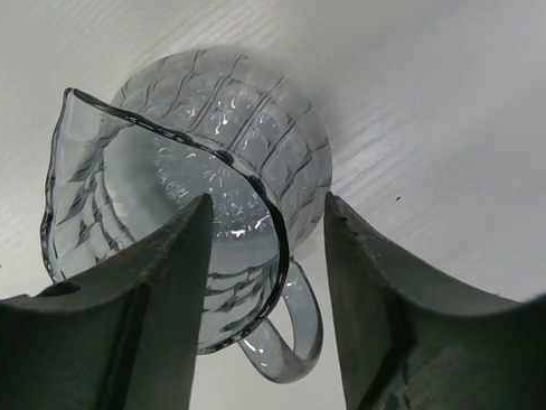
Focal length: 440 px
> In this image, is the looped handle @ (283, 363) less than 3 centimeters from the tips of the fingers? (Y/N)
N
